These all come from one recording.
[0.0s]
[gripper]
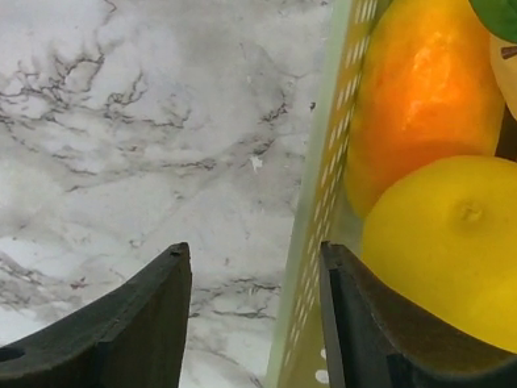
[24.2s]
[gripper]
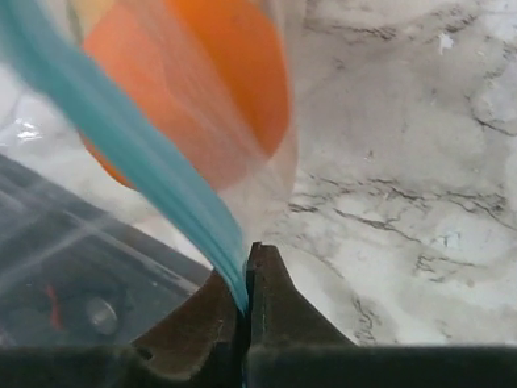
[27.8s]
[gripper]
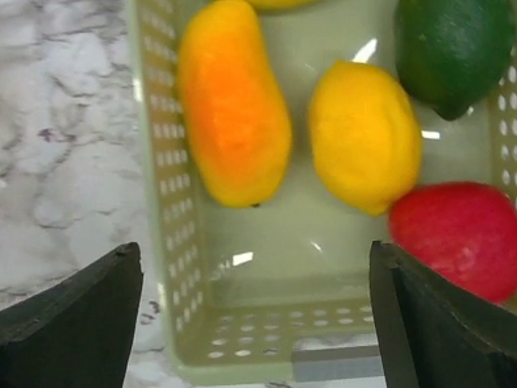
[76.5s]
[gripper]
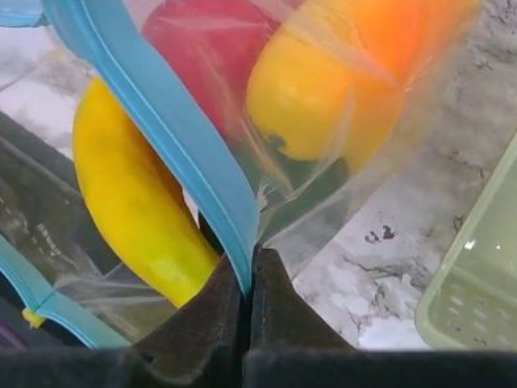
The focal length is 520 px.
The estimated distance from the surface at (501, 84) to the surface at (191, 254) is 22 cm.
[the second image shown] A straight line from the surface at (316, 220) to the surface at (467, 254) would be 8 cm long.
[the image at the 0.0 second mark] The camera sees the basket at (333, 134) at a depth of 19 cm.
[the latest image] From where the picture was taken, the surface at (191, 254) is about 18 cm away.
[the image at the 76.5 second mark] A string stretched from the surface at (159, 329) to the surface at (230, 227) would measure 3 cm.
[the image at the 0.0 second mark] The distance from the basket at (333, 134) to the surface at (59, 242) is 21 cm.
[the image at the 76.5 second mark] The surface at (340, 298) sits 36 cm from the camera.
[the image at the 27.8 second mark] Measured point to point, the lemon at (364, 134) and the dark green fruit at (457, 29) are 7 cm apart.
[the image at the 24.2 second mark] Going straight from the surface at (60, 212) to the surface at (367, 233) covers 23 cm.
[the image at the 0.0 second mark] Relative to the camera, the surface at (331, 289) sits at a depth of 13 cm.
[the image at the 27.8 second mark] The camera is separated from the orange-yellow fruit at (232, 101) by 28 cm.
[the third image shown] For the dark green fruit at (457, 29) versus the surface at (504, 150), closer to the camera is the dark green fruit at (457, 29).
